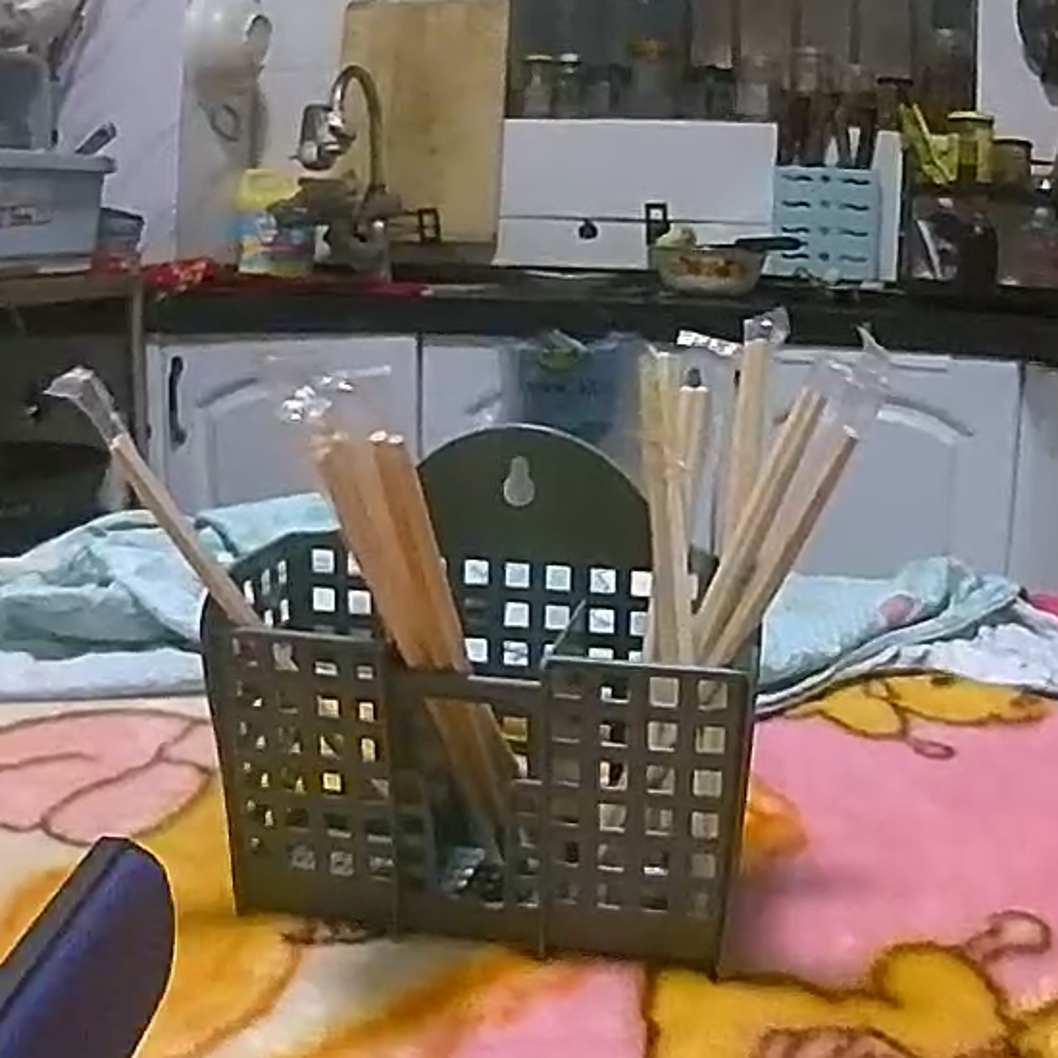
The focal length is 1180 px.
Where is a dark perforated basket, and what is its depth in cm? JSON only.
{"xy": [622, 835], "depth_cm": 35.7}
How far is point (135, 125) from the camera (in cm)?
182.2
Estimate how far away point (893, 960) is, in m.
0.366
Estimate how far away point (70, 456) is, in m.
1.567
